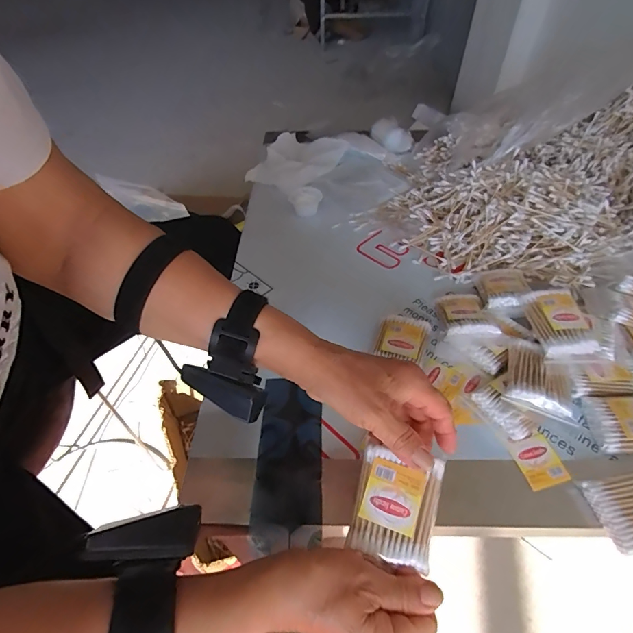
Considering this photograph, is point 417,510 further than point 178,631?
Yes

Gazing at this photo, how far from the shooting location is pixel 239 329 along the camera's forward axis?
11.59 inches

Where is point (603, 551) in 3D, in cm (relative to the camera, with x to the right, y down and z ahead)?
(50.9, 41.7, 69.2)

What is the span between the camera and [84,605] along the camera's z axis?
0.227 meters

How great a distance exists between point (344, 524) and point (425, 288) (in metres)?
0.304

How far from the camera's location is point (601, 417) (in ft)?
1.207

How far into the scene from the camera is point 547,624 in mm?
642

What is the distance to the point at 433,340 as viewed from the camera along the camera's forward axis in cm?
45.6

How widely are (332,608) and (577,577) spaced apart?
682 mm

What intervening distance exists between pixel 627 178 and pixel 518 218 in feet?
0.731

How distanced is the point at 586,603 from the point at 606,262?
582 mm

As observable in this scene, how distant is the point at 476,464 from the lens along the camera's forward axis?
36.2 centimetres

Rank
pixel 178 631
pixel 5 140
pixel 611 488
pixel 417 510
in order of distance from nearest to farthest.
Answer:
1. pixel 5 140
2. pixel 178 631
3. pixel 417 510
4. pixel 611 488

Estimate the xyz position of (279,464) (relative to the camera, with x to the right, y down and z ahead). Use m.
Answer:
(-0.035, 0.138, 0.365)

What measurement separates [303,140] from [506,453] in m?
0.691

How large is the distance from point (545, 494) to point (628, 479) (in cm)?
6.9

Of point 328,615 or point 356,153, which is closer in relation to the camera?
point 328,615

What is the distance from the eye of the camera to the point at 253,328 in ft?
0.971

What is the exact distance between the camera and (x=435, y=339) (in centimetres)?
45.6

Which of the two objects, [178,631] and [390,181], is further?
[390,181]

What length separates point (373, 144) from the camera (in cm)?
75.4

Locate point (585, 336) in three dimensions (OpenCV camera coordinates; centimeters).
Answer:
(26.7, 2.0, 38.9)

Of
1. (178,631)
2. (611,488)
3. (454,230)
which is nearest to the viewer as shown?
(178,631)
